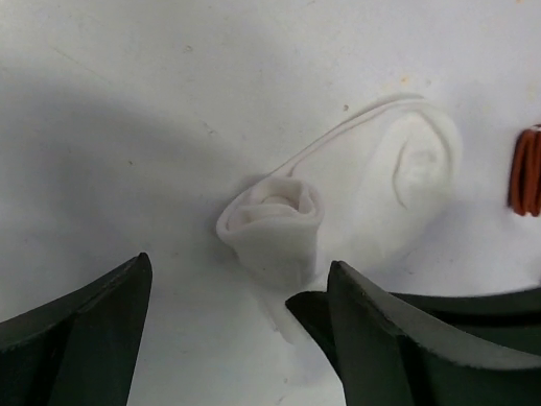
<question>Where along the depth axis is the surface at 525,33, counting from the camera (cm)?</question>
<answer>Relative to the camera, the surface at 525,33 sits at a depth of 28.0 cm.</answer>
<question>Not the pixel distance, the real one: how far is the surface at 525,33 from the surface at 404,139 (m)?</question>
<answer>A string stretched from the surface at 525,33 to the surface at 404,139 would measure 0.124 m.</answer>
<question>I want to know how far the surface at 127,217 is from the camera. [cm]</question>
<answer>The z-distance from the camera to the surface at 127,217 is 16.0 cm.</answer>
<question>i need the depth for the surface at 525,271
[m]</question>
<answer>The camera sees the surface at 525,271 at a depth of 0.411 m.</answer>
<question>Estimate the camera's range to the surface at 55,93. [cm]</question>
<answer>The surface at 55,93 is at a depth of 13.4 cm.</answer>
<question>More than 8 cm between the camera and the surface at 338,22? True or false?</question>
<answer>True</answer>
